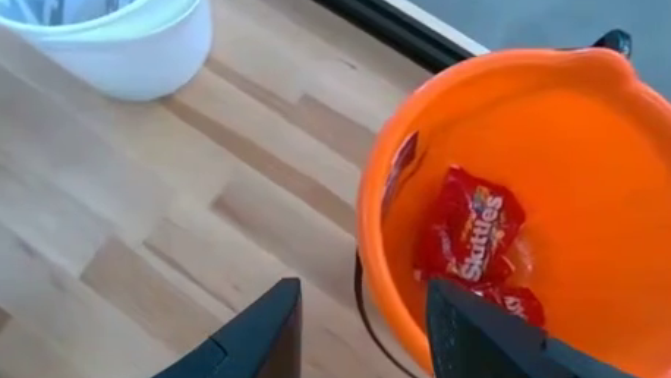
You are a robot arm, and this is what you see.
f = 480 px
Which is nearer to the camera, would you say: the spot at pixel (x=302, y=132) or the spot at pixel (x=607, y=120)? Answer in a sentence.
The spot at pixel (x=607, y=120) is closer to the camera.
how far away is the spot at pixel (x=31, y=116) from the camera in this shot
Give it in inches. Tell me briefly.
13.8 inches from the camera.
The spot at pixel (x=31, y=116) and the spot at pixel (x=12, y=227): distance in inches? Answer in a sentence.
I'd say 3.3 inches.
